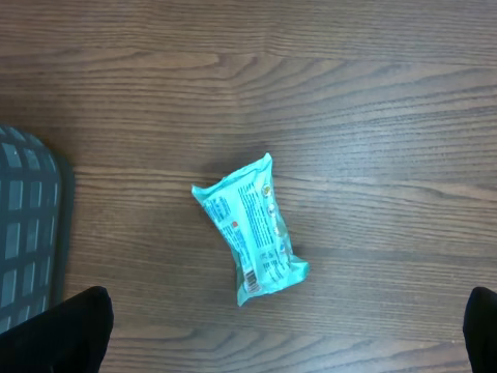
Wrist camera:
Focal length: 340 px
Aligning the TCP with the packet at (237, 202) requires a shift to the left.
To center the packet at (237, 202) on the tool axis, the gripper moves 4 cm left and 8 cm down.
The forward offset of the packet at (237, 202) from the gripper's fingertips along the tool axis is 21 cm.
